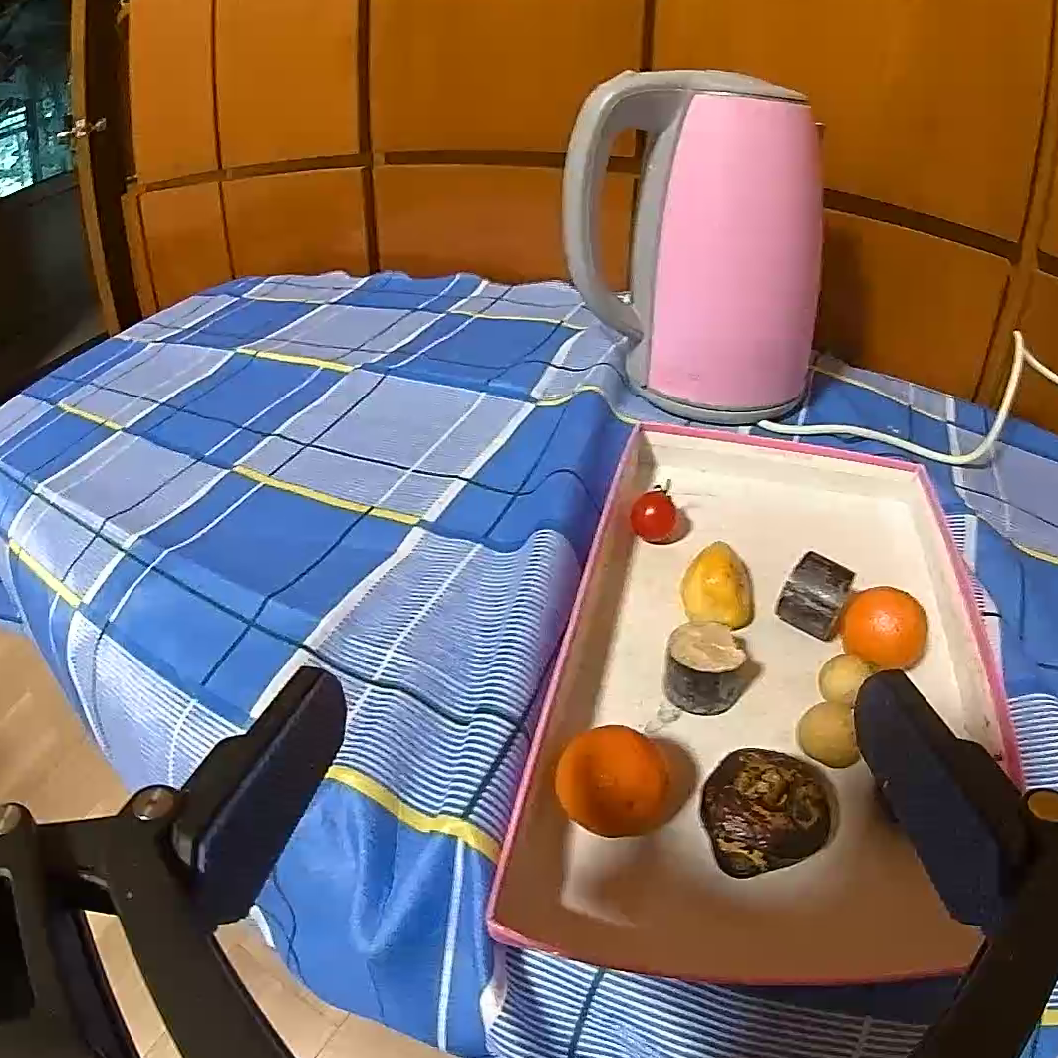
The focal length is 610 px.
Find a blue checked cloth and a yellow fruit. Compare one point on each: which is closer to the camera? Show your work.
Blue checked cloth: at (363, 477), depth ~ 37.6 cm
Yellow fruit: at (716, 586), depth ~ 27.1 cm
Comparison: 27.1 < 37.6
Answer: yellow fruit
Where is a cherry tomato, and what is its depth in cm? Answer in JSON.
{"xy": [656, 518], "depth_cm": 31.7}
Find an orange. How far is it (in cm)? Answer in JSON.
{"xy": [612, 779], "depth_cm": 18.0}
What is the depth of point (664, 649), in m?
0.27
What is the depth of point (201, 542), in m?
0.31
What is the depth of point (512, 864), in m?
0.16
